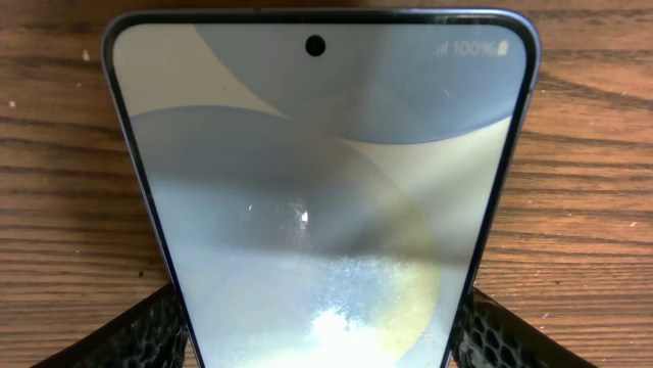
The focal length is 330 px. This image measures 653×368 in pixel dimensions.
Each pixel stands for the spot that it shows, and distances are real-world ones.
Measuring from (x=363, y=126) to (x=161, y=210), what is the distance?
0.05 m

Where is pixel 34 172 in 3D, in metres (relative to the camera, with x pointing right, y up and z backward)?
(-0.066, 0.003, -0.074)

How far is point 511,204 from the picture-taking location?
0.293ft

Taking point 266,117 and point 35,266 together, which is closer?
point 266,117

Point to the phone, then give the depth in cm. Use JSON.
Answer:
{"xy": [321, 153], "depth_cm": 6.7}

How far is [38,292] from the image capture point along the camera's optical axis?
9.1 centimetres

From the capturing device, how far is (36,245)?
0.08 m

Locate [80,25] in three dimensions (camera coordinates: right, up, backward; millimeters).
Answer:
(-45, 29, -60)

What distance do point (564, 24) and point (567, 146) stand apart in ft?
0.10

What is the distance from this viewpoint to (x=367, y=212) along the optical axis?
74 millimetres

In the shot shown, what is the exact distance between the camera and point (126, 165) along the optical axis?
0.07 m

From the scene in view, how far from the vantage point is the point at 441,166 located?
6.9cm

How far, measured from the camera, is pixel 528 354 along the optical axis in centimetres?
6.1

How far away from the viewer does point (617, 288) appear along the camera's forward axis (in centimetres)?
11.1

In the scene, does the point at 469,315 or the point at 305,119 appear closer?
the point at 305,119

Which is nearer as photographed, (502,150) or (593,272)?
(502,150)

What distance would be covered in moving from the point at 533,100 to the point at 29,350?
0.523ft

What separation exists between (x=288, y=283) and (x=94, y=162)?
53mm
